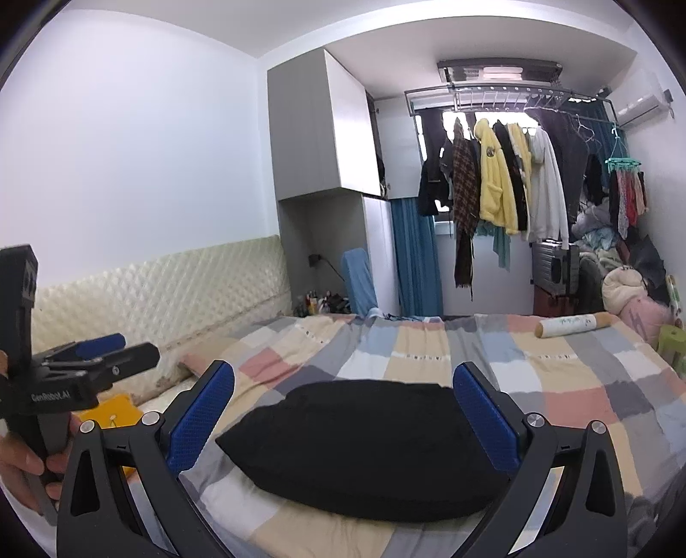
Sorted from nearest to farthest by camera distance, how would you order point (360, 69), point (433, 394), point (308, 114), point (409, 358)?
1. point (433, 394)
2. point (409, 358)
3. point (308, 114)
4. point (360, 69)

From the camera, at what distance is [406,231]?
237.3 centimetres

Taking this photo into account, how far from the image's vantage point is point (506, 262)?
5.576ft

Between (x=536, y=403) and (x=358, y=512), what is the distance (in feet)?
1.750

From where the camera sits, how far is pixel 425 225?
230.8 cm

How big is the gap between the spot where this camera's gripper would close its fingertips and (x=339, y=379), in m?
0.789

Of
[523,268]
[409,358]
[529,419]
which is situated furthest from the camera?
[523,268]

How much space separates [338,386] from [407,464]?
280mm

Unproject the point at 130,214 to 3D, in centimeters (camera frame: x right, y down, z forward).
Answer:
(-88.2, -30.0, 81.6)

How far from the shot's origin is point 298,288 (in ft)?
5.852

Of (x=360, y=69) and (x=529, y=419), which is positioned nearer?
(x=529, y=419)

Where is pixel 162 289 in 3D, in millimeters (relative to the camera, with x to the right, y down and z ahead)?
(-725, 16, 899)

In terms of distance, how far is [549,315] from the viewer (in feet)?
5.254

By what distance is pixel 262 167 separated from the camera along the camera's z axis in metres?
1.579

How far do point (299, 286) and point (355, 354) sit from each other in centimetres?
89.6

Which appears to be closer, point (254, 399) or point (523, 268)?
point (254, 399)

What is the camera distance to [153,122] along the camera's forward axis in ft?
2.722

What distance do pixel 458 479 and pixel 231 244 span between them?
1.314m

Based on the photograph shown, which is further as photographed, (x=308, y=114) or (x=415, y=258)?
(x=415, y=258)

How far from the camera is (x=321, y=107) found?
4.345ft

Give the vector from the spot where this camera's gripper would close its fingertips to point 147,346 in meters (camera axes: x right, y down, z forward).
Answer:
(-0.134, 0.005, 0.012)

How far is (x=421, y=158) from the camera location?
213.1cm

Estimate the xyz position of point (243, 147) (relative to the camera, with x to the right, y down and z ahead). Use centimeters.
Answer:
(-60.8, -86.8, 140.7)

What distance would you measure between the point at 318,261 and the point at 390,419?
63.60 inches

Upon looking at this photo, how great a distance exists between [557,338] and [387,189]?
193.8 centimetres

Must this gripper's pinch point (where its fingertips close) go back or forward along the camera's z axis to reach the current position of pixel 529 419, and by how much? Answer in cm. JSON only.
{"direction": "back", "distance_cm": 6.8}

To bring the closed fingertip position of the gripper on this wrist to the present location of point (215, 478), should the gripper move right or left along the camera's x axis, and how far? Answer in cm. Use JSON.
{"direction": "left", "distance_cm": 28.6}
